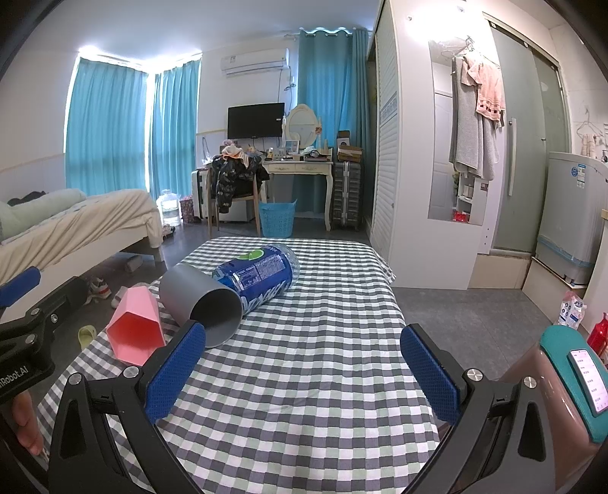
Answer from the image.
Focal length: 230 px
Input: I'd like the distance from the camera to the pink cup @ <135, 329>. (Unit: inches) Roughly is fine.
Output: Its depth is about 7in.
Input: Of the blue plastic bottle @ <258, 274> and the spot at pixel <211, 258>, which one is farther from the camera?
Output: The more distant is the spot at pixel <211, 258>.
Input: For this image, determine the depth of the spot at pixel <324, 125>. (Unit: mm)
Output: Roughly 2399mm.
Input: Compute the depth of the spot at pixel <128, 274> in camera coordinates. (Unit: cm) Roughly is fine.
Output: 139cm or so.
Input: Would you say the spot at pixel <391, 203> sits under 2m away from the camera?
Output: yes
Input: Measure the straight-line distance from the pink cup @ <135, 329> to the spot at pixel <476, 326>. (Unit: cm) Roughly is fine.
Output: Looks like 134cm.
